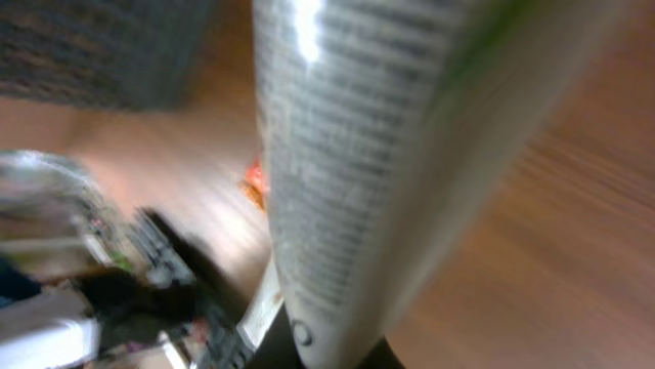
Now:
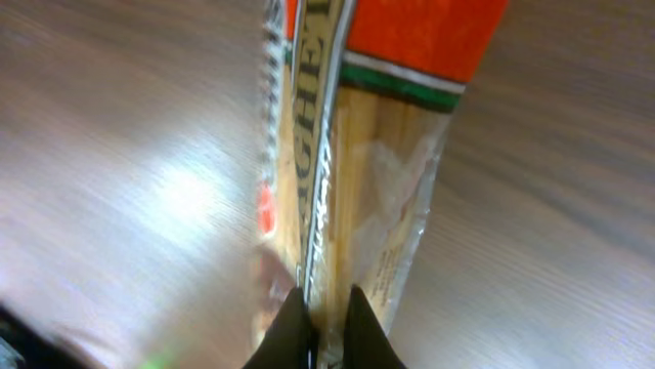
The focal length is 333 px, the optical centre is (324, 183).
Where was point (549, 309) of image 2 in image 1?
[475, 186]
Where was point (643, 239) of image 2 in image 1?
[506, 155]
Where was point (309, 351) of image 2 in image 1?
on the gripper
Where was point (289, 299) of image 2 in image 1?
on the gripper
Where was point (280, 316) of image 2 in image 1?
on the gripper
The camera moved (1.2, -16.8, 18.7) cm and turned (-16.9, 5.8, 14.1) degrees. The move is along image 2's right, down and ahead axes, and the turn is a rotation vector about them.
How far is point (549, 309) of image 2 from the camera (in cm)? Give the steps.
Same point in image 1: (475, 186)
Lens distortion: small
Corrected for the turn = (475, 186) rotated by (16.9, -5.8, -14.1) degrees = (427, 54)
Parallax in y = 54 - 309 = -255 px
Pixels from centre = 54 - 183 = -129 px
Depth = (focal length * move down - pixels from centre * move ahead) / parallax = (333 * (-16.8) - (-129) * 18.7) / (-255) = (-5594.4 - (-2412.3)) / (-255) = -3182.1 / (-255) = 12.5 cm
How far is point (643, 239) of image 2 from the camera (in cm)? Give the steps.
Same point in image 1: (506, 155)
Lens distortion: small
Corrected for the turn = (506, 155) rotated by (16.9, -5.8, -14.1) degrees = (454, 13)
Parallax in y = 13 - 239 = -226 px
Pixels from centre = 13 - 183 = -170 px
Depth = (focal length * move down - pixels from centre * move ahead) / parallax = (333 * (-16.8) - (-170) * 18.7) / (-226) = (-5594.4 - (-3179)) / (-226) = -2415.4 / (-226) = 10.7 cm
